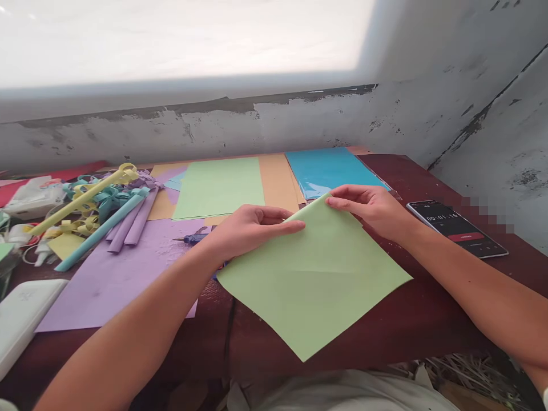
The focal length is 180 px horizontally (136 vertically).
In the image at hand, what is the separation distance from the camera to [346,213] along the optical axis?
262 millimetres

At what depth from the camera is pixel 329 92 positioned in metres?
0.515

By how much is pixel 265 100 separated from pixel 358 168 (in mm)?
368

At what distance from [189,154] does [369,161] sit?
1.975 feet

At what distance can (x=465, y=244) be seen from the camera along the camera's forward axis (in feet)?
1.023

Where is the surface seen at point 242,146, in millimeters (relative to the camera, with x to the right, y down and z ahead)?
(-110, -273, 640)

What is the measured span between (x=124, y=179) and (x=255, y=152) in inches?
16.04

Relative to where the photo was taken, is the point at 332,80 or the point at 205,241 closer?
the point at 205,241

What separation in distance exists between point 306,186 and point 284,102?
342mm

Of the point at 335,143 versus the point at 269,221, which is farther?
the point at 335,143

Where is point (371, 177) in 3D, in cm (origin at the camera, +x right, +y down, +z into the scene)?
(26.1, -9.9, 48.3)

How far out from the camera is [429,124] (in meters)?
0.654

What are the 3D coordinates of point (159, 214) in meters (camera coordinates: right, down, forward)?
(-0.271, 0.029, 0.428)

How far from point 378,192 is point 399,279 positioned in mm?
170

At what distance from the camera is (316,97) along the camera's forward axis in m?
0.524

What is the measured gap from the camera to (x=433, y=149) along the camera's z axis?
0.766m

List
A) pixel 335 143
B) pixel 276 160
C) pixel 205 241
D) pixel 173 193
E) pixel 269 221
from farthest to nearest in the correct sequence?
pixel 335 143 → pixel 276 160 → pixel 173 193 → pixel 269 221 → pixel 205 241

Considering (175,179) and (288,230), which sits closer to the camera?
(288,230)

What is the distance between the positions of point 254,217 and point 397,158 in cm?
56.4

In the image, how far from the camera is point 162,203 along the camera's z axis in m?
0.456

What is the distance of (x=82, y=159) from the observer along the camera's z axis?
621 mm

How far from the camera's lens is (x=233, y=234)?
0.687ft

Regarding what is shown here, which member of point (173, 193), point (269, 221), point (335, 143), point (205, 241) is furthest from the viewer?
point (335, 143)
